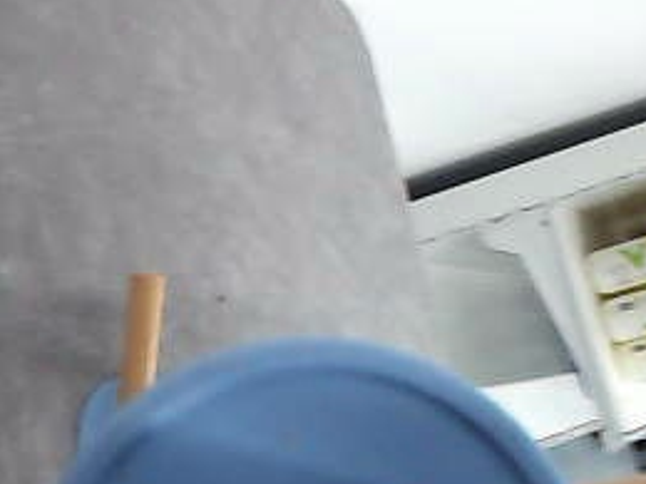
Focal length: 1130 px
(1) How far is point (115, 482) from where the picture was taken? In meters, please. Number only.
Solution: 0.104
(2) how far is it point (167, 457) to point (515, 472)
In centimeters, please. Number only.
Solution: 3.3
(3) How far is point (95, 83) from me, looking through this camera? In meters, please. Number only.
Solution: 0.627
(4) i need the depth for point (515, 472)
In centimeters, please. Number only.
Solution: 10.8
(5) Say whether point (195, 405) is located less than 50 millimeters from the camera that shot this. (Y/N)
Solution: N.
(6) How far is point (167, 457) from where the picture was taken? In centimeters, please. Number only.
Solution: 10.5
